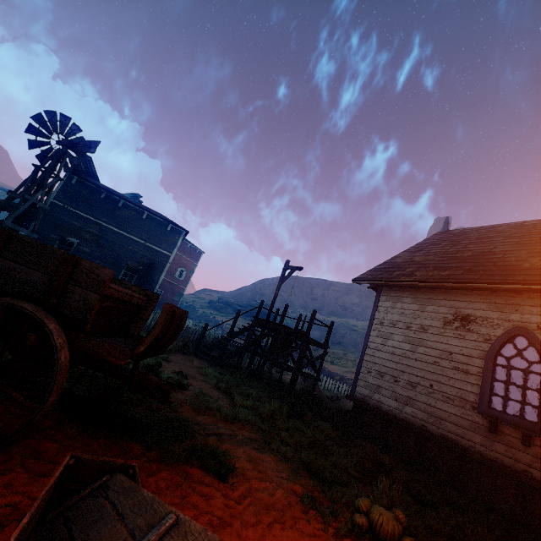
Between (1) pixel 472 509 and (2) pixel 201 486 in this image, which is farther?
(1) pixel 472 509

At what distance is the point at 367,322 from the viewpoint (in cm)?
6281

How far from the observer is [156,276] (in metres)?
19.1

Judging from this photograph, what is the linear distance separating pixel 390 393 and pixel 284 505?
6247mm

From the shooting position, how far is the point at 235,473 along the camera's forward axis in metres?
3.23

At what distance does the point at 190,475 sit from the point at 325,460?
2.69 metres

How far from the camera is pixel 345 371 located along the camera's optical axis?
27812mm

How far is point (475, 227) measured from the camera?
516 inches

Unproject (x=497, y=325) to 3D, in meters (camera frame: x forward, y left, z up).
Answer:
(6.86, -5.75, -1.38)

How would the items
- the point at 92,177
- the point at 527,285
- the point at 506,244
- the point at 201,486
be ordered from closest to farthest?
the point at 201,486 < the point at 527,285 < the point at 506,244 < the point at 92,177

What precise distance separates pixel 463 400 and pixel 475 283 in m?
2.98

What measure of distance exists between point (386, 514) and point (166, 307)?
3352 mm

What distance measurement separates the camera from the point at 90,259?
17500 millimetres

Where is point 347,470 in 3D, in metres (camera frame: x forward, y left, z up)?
(4.77, -1.35, -3.52)

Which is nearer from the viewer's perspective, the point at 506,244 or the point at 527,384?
the point at 506,244

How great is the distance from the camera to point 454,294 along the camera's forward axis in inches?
313

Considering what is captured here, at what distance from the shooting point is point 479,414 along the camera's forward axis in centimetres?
637

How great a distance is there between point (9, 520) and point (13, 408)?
5.20ft

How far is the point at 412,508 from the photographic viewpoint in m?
3.96

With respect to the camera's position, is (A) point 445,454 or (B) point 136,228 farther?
(B) point 136,228

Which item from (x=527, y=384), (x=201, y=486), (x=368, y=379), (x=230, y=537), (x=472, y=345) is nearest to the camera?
(x=230, y=537)

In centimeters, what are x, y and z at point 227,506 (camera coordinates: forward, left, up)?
(256, 40, -224)

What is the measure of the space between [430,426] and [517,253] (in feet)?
19.3
